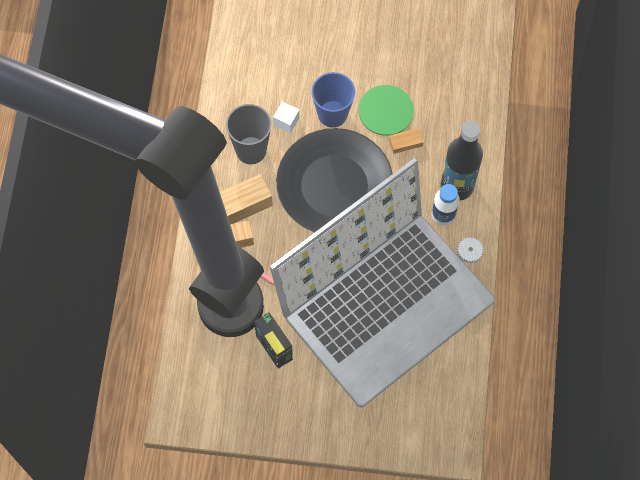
Determine whether the box at (x=273, y=340) is positioned at a distance of less than 3 ft from the camera. Return a boolean.

false

The bottle at (x=463, y=160) is how far from the camera in feet?

approximately 7.8 ft

Let me know the depth of the block at (x=406, y=140). (in feet)

approximately 8.4 ft

From where this photo was taken, how far away is the surface at (x=483, y=262) in feet?

approximately 8.2 ft

Now determine: the surface at (x=497, y=317) or the surface at (x=460, y=259), which is farther from the camera?

the surface at (x=497, y=317)

